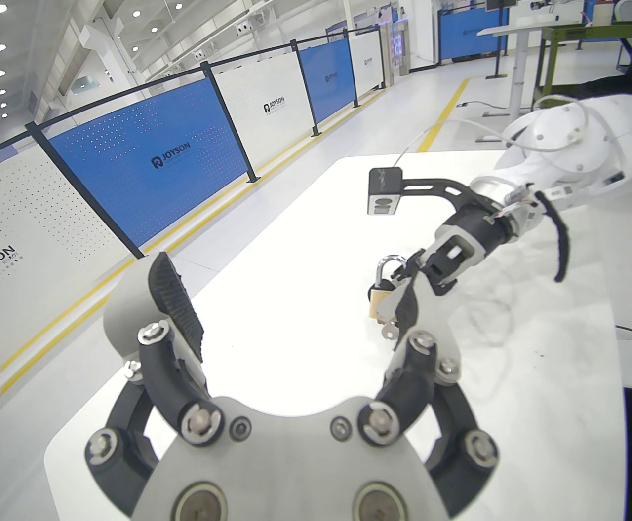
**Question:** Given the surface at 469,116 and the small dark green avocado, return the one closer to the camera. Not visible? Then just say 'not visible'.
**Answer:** not visible

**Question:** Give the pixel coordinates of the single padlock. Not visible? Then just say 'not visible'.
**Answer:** 382,301

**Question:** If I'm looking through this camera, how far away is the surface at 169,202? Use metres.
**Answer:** 2.1 metres

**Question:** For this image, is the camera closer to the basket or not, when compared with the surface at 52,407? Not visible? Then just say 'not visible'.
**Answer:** not visible

